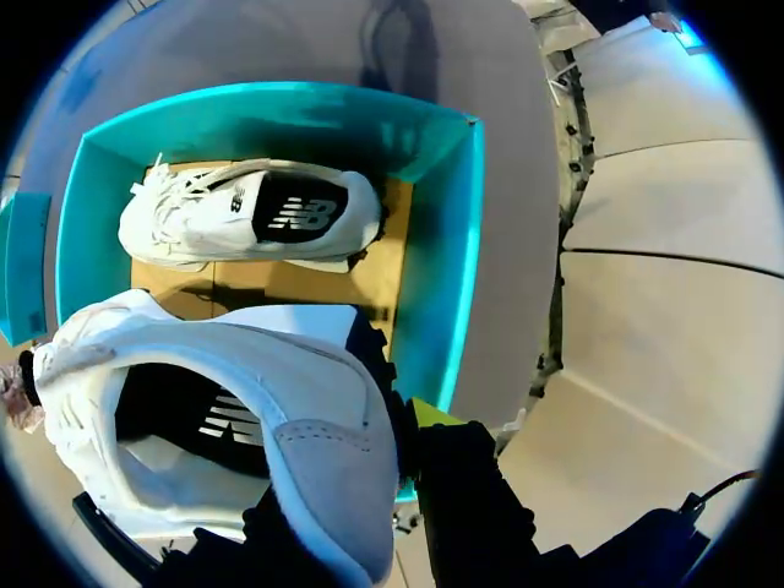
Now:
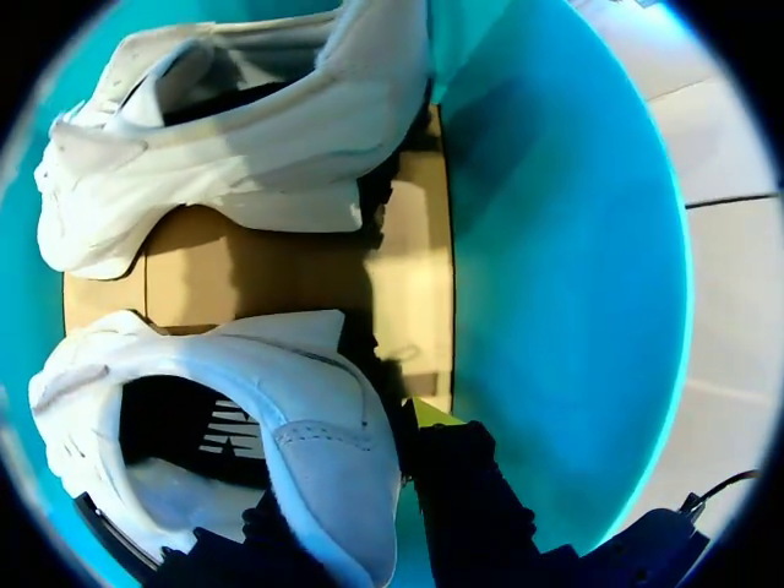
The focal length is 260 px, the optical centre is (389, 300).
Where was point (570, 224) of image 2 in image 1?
[430, 297]
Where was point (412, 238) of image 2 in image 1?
[375, 271]
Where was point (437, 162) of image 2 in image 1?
[402, 223]
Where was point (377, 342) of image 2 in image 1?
hidden
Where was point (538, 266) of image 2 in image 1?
[419, 309]
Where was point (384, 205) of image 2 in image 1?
[362, 250]
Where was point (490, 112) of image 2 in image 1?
[427, 211]
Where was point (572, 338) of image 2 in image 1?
[420, 346]
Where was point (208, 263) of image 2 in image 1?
[258, 268]
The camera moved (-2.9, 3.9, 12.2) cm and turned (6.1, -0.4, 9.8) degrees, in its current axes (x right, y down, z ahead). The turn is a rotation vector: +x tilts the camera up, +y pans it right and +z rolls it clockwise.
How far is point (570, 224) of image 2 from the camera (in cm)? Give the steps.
Match in image 1: (430, 297)
Lens distortion: too large to triangulate
Depth by eye ≈ 7.0 cm
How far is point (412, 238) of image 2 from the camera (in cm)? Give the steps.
Match in image 1: (375, 271)
Lens distortion: small
With the camera's turn undone = (375, 271) rotated by (-6.1, 0.4, -9.8) degrees = (375, 301)
Shift in y = 301 − 238 = 63 px
Pixels from centre = 301 − 300 = 1 px
Depth = (focal length × move down − pixels from centre × move ahead) ÷ shift = (260 × 3.9 − 1 × 12.2) ÷ 63 = (1014 − 12.2) ÷ 63 = 1001.8 ÷ 63 = 15.9 cm
